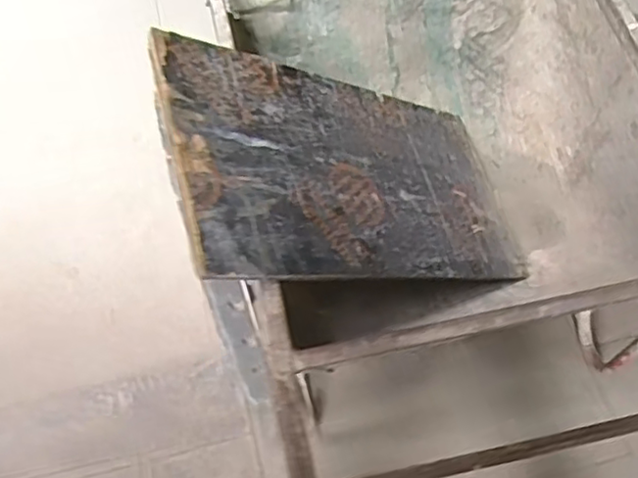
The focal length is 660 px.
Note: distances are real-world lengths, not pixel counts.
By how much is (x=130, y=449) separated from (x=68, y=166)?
0.787 meters

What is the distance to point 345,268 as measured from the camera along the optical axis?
0.900 m

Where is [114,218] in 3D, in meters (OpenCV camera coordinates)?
(-0.502, -0.049, 1.619)

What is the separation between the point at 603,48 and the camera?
110.2 cm

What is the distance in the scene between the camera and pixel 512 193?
4.432 ft

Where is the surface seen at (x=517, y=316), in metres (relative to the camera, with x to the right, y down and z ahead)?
(0.244, 0.096, 0.800)

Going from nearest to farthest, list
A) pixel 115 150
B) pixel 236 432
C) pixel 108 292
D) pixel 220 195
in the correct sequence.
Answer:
pixel 220 195
pixel 236 432
pixel 108 292
pixel 115 150

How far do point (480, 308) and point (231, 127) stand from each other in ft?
1.794

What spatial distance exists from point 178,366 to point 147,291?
197 mm

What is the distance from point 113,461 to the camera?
1.333 meters

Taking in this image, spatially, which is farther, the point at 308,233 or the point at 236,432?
the point at 236,432

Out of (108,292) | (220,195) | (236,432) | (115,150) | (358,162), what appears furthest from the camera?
(115,150)

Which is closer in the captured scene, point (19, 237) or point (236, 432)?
point (236, 432)

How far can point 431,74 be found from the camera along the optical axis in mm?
1336

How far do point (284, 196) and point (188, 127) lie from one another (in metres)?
0.155

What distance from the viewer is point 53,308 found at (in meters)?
1.505

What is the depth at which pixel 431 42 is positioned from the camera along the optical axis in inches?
51.39

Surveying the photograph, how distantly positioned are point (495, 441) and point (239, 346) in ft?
2.346

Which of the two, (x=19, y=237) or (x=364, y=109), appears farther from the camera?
(x=19, y=237)

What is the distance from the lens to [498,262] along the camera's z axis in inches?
46.76

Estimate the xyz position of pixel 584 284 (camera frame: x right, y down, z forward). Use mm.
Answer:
(483, 83, 1183)

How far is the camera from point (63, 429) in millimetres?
1376

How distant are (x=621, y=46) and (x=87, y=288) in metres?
1.202
